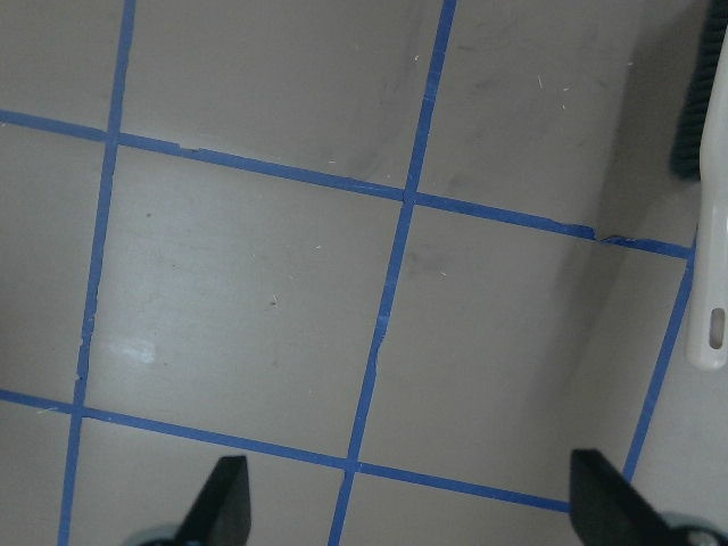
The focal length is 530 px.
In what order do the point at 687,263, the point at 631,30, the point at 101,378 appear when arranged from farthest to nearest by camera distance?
1. the point at 101,378
2. the point at 687,263
3. the point at 631,30

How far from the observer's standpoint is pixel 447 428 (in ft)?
1.50

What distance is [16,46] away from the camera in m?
0.41

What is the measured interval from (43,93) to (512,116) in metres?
0.37

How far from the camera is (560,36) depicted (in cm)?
40.4

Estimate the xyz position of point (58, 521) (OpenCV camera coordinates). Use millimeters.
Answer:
(-283, 227, 484)

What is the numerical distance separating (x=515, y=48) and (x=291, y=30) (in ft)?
0.57

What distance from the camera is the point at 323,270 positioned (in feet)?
1.44

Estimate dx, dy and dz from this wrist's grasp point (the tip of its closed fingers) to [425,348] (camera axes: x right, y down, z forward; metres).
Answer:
(0.039, 0.005, 0.287)

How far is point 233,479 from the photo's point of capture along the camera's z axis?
13.1cm

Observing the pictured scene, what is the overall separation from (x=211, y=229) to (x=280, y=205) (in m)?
0.06

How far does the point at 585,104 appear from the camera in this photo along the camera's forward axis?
0.41 metres

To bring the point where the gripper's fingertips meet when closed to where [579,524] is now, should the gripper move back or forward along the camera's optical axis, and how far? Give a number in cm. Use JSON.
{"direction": "back", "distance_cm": 2.2}

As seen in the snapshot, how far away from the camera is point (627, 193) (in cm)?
42.2

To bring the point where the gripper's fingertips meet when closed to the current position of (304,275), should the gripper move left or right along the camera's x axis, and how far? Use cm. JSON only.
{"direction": "left", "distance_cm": 6.3}

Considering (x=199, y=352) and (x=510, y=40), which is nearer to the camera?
(x=510, y=40)

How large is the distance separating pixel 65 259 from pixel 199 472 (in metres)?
0.22

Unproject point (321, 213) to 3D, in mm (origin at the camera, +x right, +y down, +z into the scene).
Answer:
(-36, -50, 431)

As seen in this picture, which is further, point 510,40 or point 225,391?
point 225,391

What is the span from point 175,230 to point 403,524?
12.85 inches

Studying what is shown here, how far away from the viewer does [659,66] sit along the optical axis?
0.41 metres

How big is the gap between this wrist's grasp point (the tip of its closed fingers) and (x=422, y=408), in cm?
30.4

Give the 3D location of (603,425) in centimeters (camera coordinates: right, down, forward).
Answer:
(20.5, 13.0, 45.5)

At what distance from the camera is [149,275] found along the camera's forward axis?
0.44 meters

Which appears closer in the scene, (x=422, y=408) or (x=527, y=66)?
(x=527, y=66)

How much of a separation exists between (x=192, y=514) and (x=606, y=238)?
0.40 m

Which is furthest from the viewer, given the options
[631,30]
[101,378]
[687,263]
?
[101,378]
